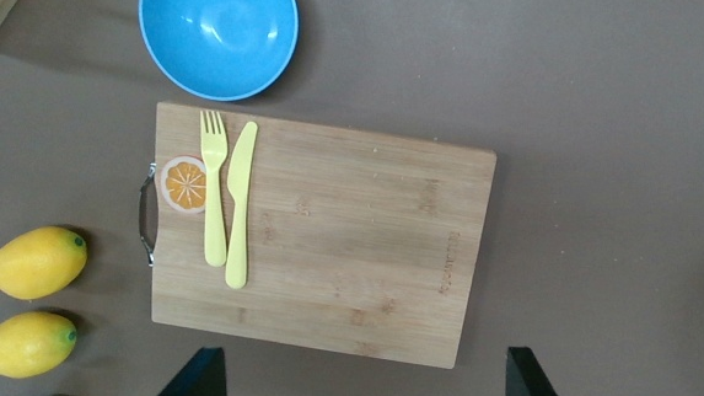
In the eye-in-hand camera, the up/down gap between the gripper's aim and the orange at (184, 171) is 0.041m up.
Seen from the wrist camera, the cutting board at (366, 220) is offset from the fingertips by 0.020m left.
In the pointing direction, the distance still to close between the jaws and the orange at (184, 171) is 0.304m.
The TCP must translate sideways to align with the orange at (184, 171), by 0.198m left.
